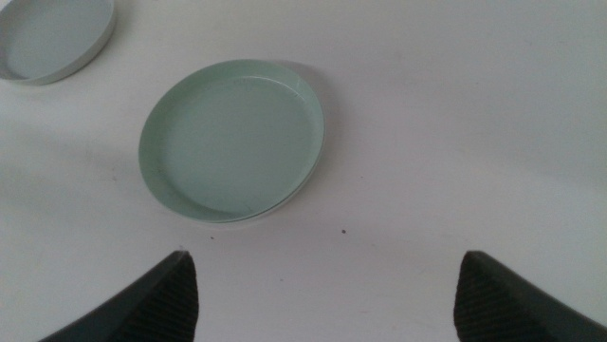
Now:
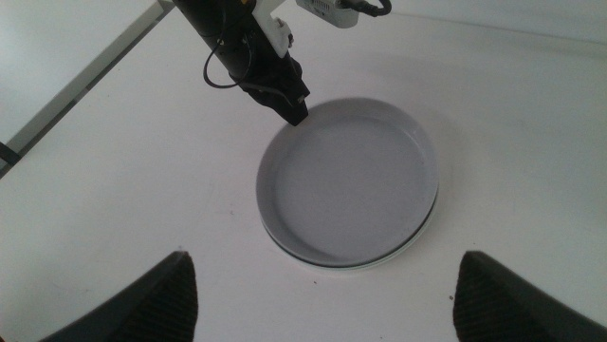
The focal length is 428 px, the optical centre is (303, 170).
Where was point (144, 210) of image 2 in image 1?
[14, 189]
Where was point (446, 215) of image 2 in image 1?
[334, 154]
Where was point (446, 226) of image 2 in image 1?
[334, 165]
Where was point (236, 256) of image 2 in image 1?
[125, 225]
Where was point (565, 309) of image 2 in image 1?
on the gripper
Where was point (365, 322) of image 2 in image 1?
[264, 269]
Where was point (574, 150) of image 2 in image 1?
[445, 79]
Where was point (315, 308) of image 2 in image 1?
[213, 264]
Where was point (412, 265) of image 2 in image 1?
[305, 207]
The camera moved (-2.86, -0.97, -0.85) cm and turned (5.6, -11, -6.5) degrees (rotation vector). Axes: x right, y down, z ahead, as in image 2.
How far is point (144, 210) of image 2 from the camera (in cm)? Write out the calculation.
Match in image 1: (14, 189)
Lens distortion: small
With the camera's turn undone = (14, 189) rotated by (-5.6, 11, 6.5) degrees = (117, 202)
Disparity in x = 117 − 144 = -27 px
Pixels from centre = 117 − 303 = -186 px
Depth = (focal length × move right − pixels from centre × move ahead) ÷ disparity = (428 × (-2.86) − (-186) × (-0.85)) ÷ (-27) = (-1224.08 − 158.1) ÷ (-27) = -1382.18 ÷ (-27) = 51.2 cm
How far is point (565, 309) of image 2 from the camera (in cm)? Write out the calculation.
Match in image 1: it moves with the camera, so can't triangulate
Estimated depth ≈ 8.5 cm
